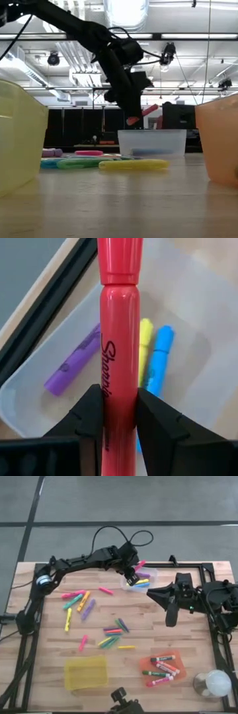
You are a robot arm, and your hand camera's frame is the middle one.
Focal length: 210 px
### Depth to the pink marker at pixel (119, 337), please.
~7.7 cm.

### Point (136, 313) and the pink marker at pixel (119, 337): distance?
~1.1 cm.

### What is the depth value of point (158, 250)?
~24.8 cm.

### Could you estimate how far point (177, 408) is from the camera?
~20.9 cm.

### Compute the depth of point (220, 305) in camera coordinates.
~24.0 cm.

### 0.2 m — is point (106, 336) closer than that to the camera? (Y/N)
Y.

